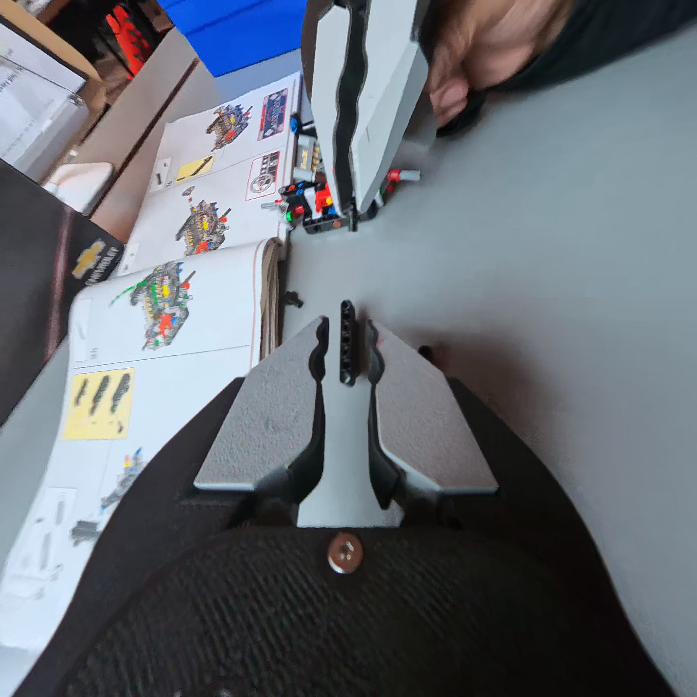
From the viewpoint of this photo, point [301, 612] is 4.3 centimetres away.
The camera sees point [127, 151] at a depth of 42.6 centimetres.
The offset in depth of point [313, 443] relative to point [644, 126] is -11.0 centimetres.
